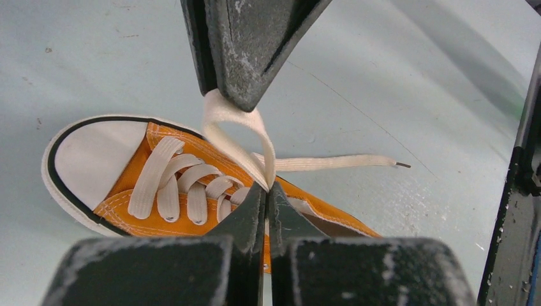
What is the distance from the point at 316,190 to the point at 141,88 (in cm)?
17.5

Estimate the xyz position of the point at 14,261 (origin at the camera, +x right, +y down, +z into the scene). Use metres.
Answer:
(-0.162, 0.067, 0.171)

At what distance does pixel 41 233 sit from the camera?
0.178 meters

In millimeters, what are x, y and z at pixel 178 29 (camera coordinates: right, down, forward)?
(-84, -113, 246)

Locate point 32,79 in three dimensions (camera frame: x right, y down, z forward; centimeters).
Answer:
(-17.5, -5.4, 19.8)

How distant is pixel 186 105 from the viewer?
23.2 centimetres

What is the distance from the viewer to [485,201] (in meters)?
0.328

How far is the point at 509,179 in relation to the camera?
35.2 centimetres

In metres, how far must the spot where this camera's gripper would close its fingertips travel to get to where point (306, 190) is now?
0.108

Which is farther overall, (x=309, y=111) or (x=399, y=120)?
(x=399, y=120)

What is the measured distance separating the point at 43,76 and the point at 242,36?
203mm

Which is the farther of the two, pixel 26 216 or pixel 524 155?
pixel 524 155

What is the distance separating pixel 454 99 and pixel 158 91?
1.167ft

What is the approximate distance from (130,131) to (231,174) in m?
0.070

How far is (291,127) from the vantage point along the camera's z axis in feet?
0.857

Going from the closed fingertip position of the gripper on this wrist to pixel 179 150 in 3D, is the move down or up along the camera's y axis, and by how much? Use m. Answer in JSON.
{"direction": "up", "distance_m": 0.020}

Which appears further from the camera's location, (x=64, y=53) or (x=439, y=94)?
(x=439, y=94)

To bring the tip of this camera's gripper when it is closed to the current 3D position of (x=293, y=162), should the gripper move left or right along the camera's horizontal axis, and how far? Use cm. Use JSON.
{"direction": "right", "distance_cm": 2.2}

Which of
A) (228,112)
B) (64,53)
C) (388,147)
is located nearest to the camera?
(228,112)

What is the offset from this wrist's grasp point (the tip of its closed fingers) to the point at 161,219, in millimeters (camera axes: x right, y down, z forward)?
(-64, 22, 14)

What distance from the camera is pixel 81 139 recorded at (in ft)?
0.530

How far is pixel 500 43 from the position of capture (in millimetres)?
424

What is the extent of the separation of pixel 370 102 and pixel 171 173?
0.229 metres

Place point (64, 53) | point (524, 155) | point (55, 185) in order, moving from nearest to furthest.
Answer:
point (55, 185), point (64, 53), point (524, 155)

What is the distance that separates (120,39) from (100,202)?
0.473 feet

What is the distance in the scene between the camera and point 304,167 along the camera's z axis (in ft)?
0.839

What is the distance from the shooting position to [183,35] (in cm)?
24.6
